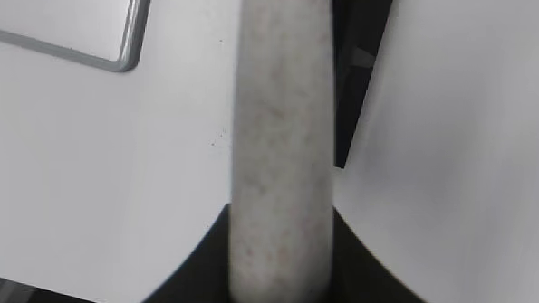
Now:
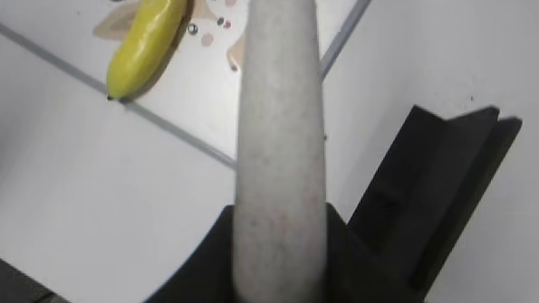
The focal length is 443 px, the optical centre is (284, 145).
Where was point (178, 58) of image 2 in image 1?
out of view
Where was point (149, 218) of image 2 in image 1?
[15, 150]
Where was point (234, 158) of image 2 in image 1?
[88, 49]
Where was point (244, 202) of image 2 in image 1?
moved
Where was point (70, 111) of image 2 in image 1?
out of view
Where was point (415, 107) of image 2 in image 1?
out of view
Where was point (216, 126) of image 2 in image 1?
[51, 12]
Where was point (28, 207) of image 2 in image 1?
out of view
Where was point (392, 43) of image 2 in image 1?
out of view
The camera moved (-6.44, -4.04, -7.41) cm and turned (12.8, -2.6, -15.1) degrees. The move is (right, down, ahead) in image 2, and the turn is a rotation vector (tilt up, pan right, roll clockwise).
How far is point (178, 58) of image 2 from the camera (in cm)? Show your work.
In image 1: out of view, so can't triangulate
Estimated depth ≈ 41.1 cm
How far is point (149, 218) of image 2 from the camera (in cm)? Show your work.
In image 1: (15, 150)
Lens distortion: small
Without the rotation = (15, 150) rotated by (-12.8, 2.6, 15.1) degrees = (34, 181)
Disparity in x = 34 - 149 = -115 px
Pixels from centre = 34 - 284 = -250 px
Depth = (focal length · move right - pixels from centre · move ahead) / disparity = (443 · (-6.44) - (-250) · (-7.41)) / (-115) = (-2852.92 - 1852.5) / (-115) = -4705.42 / (-115) = 40.9 cm
